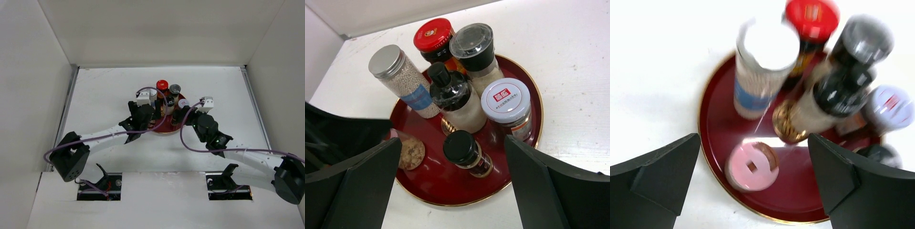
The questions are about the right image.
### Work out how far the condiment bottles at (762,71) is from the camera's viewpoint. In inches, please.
Roughly 6.8 inches.

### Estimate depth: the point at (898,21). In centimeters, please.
Roughly 45.7 centimeters.

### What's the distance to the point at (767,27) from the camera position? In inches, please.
Roughly 7.1 inches.

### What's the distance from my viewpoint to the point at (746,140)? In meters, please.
Roughly 0.294 meters.

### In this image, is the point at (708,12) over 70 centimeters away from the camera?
No.

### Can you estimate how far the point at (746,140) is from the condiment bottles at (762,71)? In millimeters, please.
Roughly 147 millimeters.

